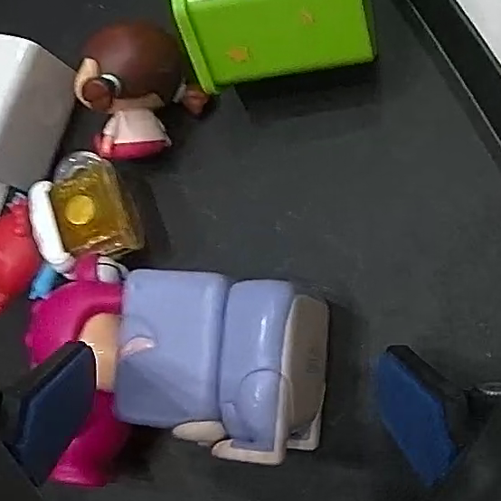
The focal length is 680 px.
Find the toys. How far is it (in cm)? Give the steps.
Location: (145, 285)
Opposite edges: (212, 453), (230, 280)
Apparent span = √((230 - 212)² + (453 - 280)²) = 174 px
Physical span ≈ 4.0 cm
Distance = focal length · physical span / apparent span = 680 · 4.0 / 174 = 15.6 cm
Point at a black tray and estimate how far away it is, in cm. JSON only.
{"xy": [458, 184], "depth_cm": 18.1}
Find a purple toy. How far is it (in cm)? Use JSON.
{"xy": [217, 348], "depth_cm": 15.0}
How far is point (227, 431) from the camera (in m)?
0.146
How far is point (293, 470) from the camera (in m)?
0.177
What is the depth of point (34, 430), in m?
0.098
